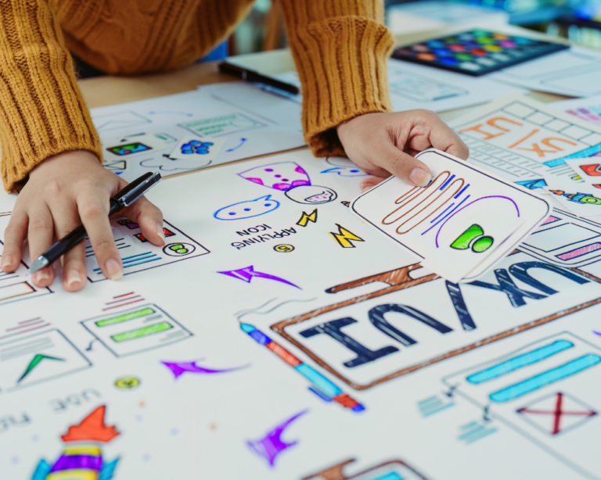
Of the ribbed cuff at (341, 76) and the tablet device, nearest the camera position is the ribbed cuff.
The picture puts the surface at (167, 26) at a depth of 106.4cm.
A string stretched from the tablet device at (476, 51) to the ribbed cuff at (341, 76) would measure 39.6cm.
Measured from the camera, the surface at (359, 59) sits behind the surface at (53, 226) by 21.0cm.
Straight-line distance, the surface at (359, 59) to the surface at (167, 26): 27.3cm.
